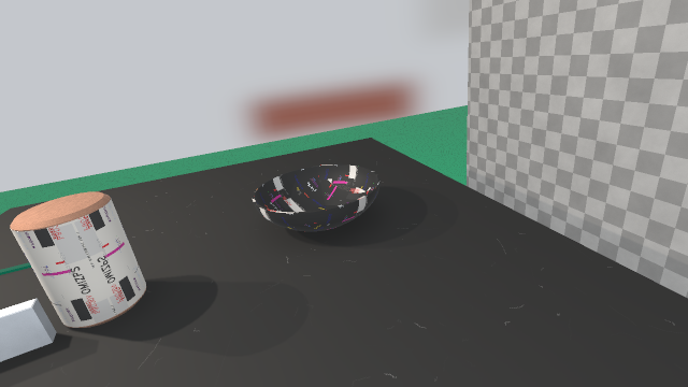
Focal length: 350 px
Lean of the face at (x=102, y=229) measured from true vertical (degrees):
0 degrees
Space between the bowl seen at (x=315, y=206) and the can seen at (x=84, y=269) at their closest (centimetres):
13.4 centimeters
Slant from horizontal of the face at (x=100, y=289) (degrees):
90 degrees
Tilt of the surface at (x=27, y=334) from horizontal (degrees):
90 degrees
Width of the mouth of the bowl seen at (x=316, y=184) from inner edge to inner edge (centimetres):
16.2 centimeters
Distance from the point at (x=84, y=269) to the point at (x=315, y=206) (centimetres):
28.0 centimeters
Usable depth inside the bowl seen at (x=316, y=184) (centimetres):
4.8 centimeters
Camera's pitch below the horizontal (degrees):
22 degrees
